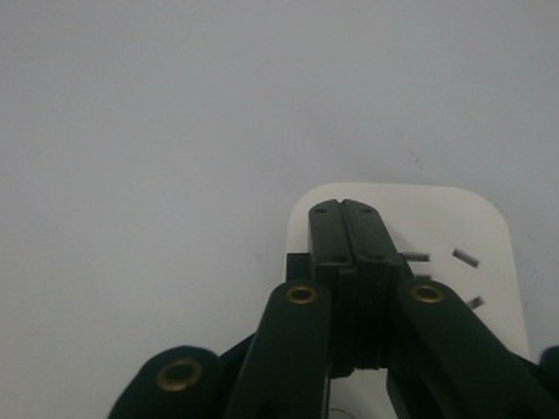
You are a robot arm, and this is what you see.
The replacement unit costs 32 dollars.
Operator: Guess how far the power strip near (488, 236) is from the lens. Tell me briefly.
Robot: 111 millimeters or so.
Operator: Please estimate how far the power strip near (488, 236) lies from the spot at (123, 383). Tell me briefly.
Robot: About 129 millimeters apart.
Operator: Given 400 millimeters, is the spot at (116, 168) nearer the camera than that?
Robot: yes
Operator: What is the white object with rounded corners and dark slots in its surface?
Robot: It appears to be an electrical socket unit, such as a power strip.
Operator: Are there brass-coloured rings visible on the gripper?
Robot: Yes, there are.
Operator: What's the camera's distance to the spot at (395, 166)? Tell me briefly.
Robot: 161 millimeters, roughly.
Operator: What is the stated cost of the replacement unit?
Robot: 32 dollars
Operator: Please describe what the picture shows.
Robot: The picture shows a dark robotic gripper with brass-coloured rings positioned over a white, rounded electrical socket unit on a plain pale surface.
